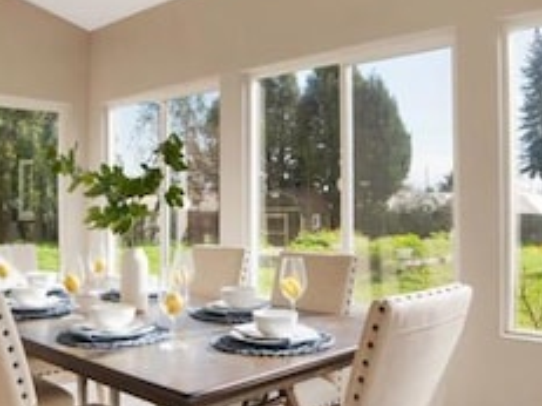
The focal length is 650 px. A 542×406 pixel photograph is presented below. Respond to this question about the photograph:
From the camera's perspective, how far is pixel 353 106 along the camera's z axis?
3711mm

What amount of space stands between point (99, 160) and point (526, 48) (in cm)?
342

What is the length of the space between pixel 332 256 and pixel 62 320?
3.82 ft

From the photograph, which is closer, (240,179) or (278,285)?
(278,285)

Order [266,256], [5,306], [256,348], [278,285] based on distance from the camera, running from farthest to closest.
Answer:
[266,256] > [278,285] > [256,348] > [5,306]

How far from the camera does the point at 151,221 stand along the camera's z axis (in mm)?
4959

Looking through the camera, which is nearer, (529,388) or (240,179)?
(529,388)

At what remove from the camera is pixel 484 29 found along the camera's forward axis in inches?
122

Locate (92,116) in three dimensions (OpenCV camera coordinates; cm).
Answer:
(-150, -73, 527)

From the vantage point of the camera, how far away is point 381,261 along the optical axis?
3613 mm

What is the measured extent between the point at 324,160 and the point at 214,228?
105 centimetres

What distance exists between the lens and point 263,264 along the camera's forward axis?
4184 mm

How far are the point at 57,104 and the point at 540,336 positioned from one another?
3.86m

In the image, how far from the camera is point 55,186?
16.9ft

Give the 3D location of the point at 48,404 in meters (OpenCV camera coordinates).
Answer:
(-0.83, 0.74, 2.38)

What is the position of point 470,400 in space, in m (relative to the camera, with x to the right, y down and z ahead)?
(0.95, 0.94, 3.20)

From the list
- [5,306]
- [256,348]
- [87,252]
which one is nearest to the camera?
[5,306]

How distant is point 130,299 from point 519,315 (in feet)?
5.92

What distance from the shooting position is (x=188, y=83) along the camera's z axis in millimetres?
4470

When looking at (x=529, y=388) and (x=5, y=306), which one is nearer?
(x=5, y=306)

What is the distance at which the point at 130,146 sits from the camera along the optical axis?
5.19 metres

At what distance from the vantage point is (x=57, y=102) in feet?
16.7

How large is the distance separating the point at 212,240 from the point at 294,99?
1.18 metres
